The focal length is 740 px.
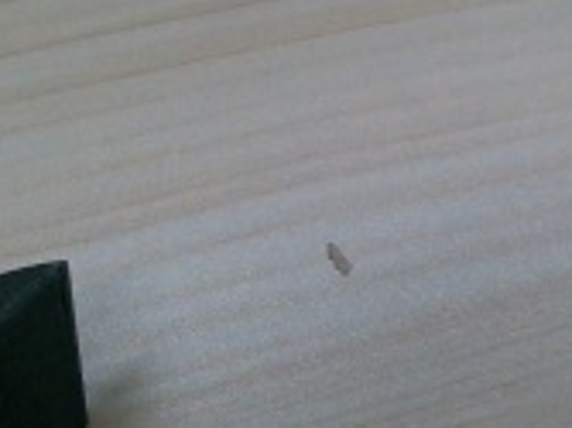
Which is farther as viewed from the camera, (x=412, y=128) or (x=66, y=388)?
(x=412, y=128)

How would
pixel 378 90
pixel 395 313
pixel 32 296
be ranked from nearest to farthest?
1. pixel 32 296
2. pixel 395 313
3. pixel 378 90

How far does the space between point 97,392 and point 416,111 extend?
6.5cm

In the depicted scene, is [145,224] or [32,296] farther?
[145,224]

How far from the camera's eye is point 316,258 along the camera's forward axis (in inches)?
4.28

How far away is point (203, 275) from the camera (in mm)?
109

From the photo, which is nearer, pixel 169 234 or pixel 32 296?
pixel 32 296

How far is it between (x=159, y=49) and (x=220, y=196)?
0.03 m

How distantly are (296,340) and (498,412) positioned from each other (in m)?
0.03

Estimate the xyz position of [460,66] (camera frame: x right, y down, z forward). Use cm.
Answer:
(3.0, -2.5, 12.5)

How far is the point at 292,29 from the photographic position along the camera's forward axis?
0.13 meters

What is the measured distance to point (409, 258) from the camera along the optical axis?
10.7 centimetres

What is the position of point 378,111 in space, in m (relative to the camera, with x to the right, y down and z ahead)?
(0.015, -0.017, 0.121)

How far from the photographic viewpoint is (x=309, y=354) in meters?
0.10

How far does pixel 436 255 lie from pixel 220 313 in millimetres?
32

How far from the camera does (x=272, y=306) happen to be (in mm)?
106

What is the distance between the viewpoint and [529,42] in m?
0.13

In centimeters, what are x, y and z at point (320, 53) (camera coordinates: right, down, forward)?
(0.6, -2.7, 12.9)

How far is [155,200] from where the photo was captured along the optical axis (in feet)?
0.38

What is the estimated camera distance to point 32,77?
0.13 meters

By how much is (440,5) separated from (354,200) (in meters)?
0.04

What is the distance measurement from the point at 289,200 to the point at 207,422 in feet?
0.12

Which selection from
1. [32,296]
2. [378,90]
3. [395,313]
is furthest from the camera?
[378,90]
